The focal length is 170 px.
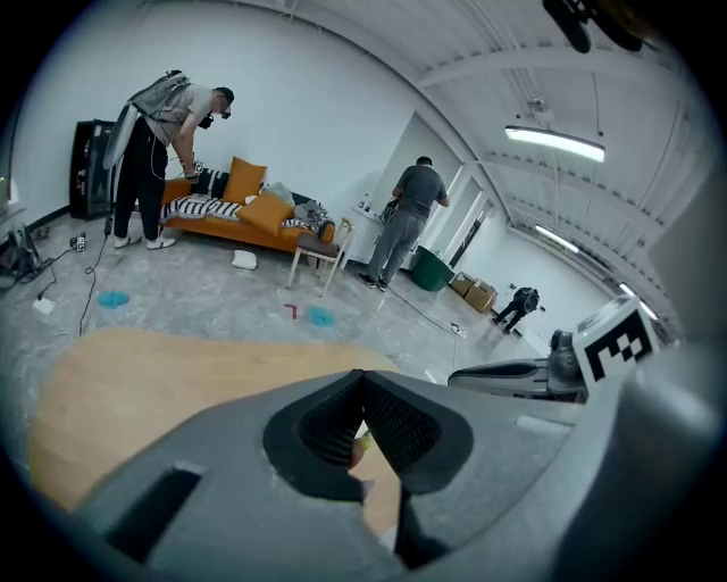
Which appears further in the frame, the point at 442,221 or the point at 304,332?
the point at 442,221

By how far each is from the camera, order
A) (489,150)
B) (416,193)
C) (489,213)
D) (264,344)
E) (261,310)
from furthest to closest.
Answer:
(489,213)
(489,150)
(416,193)
(261,310)
(264,344)

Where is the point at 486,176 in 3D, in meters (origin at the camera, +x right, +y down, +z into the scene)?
(2.711, -2.425, 2.927)

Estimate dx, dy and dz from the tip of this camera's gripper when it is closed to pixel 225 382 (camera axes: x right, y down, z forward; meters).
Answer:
(-0.304, 0.153, 0.171)

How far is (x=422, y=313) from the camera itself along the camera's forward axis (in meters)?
2.181

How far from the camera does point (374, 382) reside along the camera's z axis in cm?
8.9

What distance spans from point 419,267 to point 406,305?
3.925 feet

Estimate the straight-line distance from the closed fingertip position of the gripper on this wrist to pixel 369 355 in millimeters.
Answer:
484

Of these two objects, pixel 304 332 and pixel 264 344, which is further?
pixel 304 332

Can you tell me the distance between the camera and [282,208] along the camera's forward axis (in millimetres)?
1490

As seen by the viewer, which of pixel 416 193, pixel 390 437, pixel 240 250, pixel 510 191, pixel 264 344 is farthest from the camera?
pixel 510 191

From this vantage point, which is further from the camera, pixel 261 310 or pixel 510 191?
pixel 510 191

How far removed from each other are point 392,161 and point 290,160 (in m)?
1.409

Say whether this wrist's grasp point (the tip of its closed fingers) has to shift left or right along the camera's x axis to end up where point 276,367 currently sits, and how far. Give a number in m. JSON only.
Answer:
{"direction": "left", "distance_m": 0.223}

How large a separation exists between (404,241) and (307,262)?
118.1 centimetres

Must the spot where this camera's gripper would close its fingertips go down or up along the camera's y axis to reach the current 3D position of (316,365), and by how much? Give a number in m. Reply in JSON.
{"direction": "down", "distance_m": 0.162}

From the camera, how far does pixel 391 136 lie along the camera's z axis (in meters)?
1.865

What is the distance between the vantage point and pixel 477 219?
3.885 metres

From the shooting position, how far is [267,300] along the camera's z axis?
1.157 metres

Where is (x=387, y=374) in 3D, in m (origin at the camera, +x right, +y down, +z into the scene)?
(0.015, 0.054, 0.097)

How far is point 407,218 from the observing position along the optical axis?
1785 millimetres

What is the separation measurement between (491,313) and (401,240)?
4.292 metres

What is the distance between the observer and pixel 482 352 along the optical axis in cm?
195.7

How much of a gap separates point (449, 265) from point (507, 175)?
2.531 metres

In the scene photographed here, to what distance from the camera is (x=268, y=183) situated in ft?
5.433

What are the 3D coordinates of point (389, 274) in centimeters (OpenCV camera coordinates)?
(32.8, -15.7, 220.4)

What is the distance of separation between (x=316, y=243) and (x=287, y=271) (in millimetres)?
473
